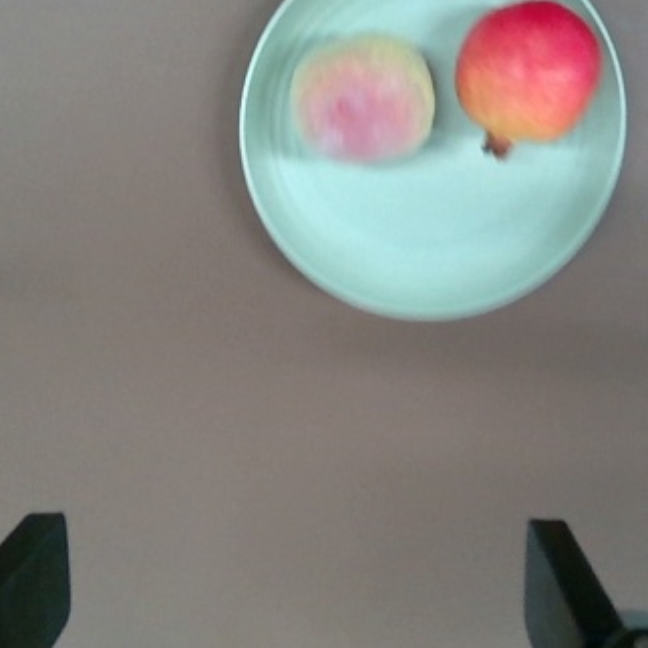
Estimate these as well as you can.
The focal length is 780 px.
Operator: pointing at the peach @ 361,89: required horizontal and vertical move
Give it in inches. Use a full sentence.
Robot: The horizontal and vertical correction to target the peach @ 361,89 is 0.6 in right and 4.5 in up.
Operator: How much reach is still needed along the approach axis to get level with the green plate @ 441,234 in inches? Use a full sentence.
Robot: The gripper's remaining advance to be level with the green plate @ 441,234 is 13.2 in.
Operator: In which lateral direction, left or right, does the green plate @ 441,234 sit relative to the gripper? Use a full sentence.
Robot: To line up with the green plate @ 441,234, the gripper must shift right.
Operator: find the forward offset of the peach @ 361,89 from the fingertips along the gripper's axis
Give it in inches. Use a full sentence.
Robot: Looking down the gripper's axis, the fingertips are behind the peach @ 361,89 by 9.9 in.
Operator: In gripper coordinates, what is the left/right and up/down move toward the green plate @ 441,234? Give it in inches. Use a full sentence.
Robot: The alignment correction needed for the green plate @ 441,234 in the gripper's own frame is 2.7 in right and 1.3 in up.
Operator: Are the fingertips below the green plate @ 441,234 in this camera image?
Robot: Yes.
